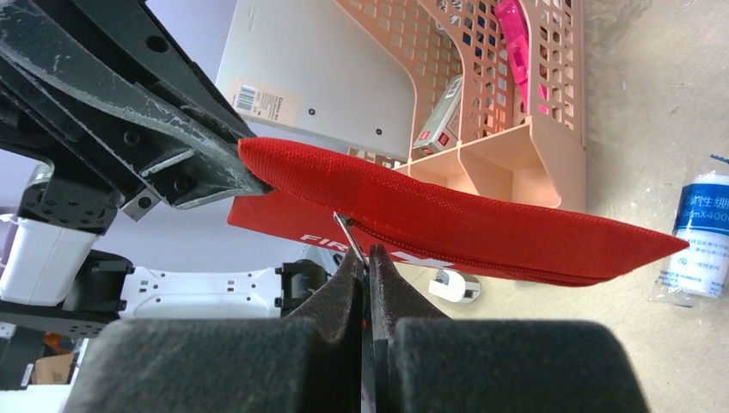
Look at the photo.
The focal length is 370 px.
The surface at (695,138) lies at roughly 29 cm from the camera.
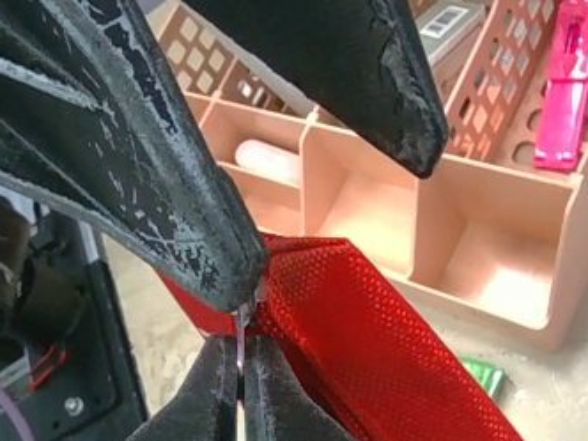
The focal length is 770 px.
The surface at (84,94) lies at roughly 11 cm from the camera.
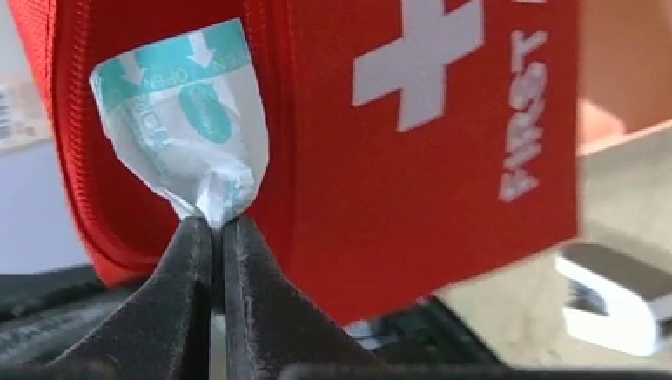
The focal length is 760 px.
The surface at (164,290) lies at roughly 10 cm from the camera.
